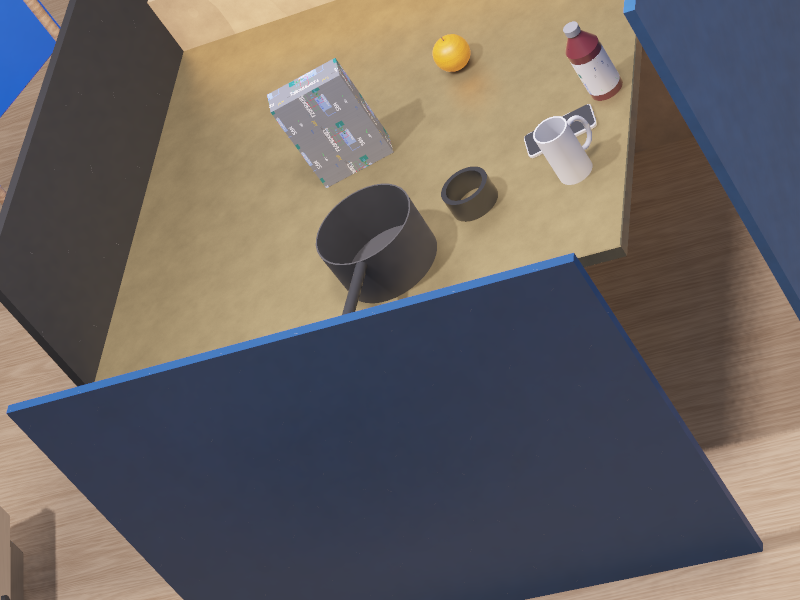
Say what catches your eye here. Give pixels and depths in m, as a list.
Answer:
- pot (376, 244): 4.407 m
- mug (564, 148): 4.190 m

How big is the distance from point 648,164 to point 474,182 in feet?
3.172

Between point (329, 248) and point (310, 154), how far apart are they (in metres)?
0.277

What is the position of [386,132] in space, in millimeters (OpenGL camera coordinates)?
(-27, 335, -4612)

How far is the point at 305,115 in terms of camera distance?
448.8 centimetres

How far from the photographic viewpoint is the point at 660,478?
13.839 feet

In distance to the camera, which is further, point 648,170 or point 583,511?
point 648,170

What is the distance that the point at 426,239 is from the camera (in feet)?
14.046

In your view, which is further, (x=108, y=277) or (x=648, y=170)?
(x=648, y=170)

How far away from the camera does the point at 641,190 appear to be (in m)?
5.186

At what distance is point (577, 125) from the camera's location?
4.342m

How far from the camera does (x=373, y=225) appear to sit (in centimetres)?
440.9

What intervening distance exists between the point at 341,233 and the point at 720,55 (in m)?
0.814

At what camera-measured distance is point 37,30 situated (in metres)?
5.522

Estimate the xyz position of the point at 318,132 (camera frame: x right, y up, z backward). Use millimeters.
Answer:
(-160, 328, -4519)

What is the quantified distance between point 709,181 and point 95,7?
1393 mm

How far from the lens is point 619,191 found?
417.3cm

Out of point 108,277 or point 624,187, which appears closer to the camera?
point 624,187
